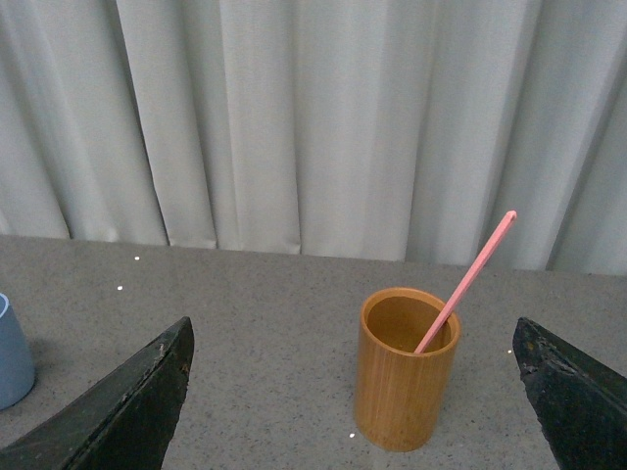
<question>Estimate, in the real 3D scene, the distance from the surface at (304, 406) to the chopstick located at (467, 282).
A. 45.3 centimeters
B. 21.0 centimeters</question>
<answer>B.</answer>
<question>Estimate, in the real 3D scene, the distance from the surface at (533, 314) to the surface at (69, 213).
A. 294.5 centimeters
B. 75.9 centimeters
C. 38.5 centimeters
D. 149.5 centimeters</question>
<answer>B.</answer>
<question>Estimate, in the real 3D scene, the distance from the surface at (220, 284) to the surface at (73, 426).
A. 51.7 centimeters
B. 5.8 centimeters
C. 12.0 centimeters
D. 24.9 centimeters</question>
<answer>A.</answer>
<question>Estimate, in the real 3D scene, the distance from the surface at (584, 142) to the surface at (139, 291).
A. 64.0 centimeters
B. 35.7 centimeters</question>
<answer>A.</answer>
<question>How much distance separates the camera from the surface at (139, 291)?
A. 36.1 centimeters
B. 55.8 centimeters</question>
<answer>B.</answer>
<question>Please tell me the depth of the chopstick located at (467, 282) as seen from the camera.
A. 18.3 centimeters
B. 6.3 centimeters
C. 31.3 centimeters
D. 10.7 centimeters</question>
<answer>C.</answer>
